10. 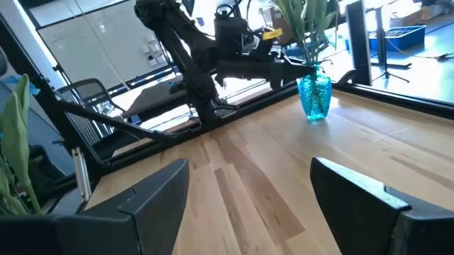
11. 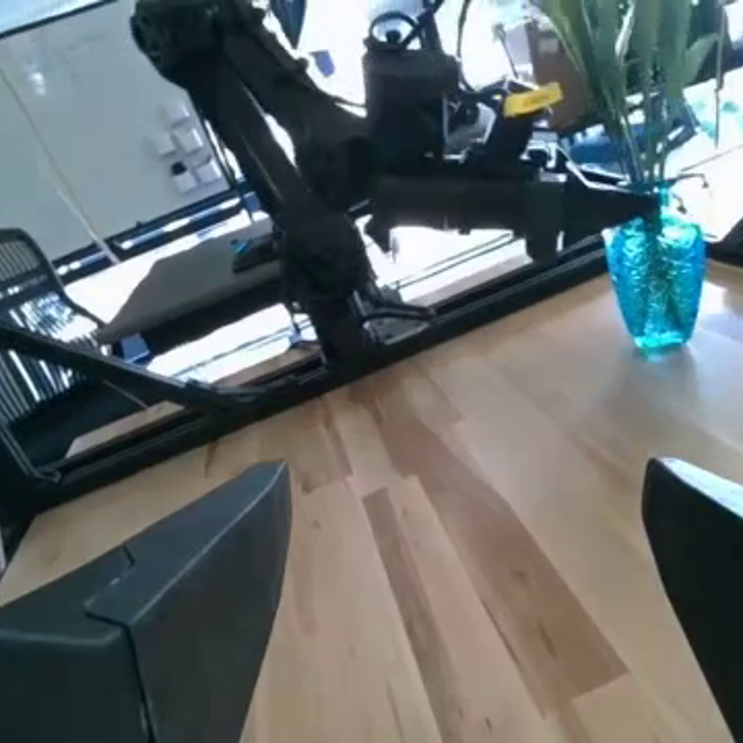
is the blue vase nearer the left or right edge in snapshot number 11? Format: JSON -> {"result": "right"}
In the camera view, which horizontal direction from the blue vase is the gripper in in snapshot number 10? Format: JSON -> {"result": "left"}
